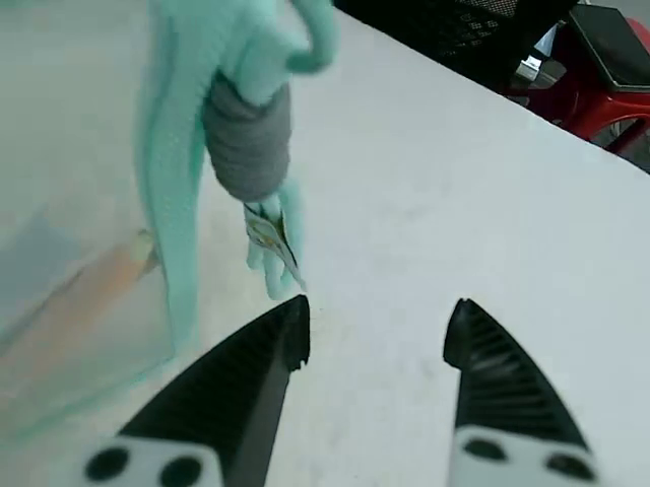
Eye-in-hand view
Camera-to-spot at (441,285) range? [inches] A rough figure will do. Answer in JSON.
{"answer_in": 11}
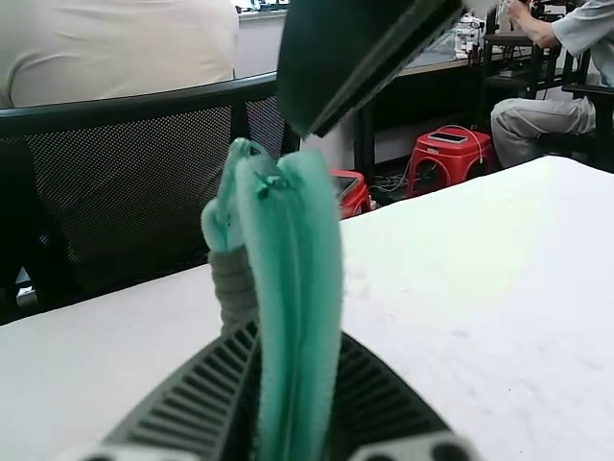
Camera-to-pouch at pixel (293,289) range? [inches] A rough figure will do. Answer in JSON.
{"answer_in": 4}
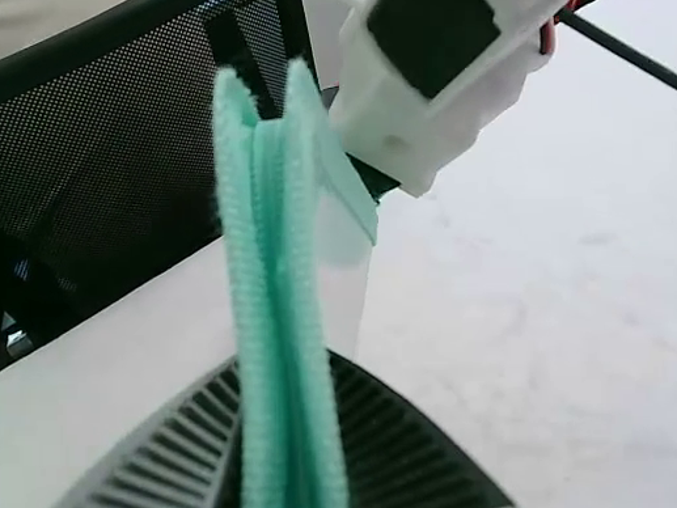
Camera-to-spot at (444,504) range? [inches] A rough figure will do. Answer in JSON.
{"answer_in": 3}
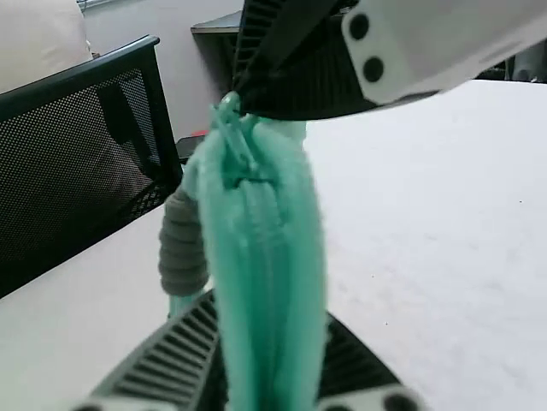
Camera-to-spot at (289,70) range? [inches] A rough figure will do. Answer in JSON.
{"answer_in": 5}
